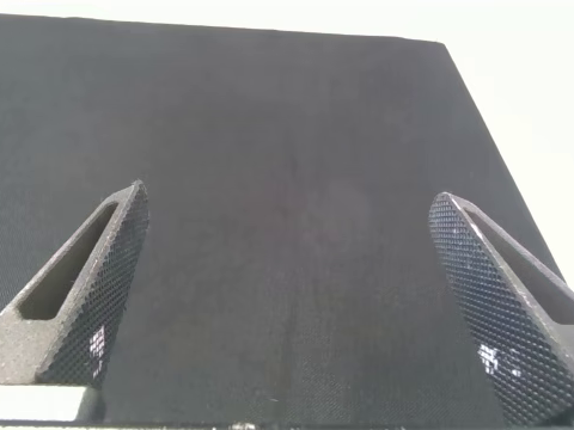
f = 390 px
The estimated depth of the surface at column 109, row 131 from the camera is 17 inches.
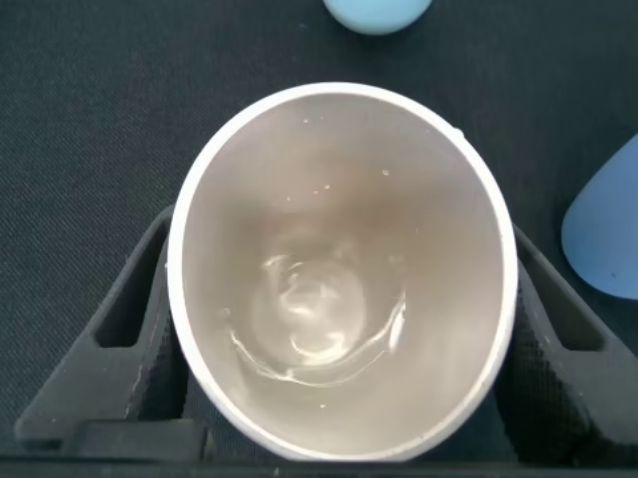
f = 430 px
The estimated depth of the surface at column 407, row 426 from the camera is 3 inches.
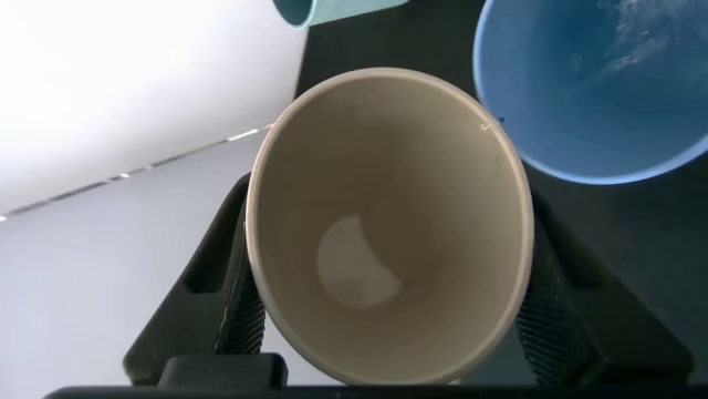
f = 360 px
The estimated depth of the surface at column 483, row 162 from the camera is 4 inches.
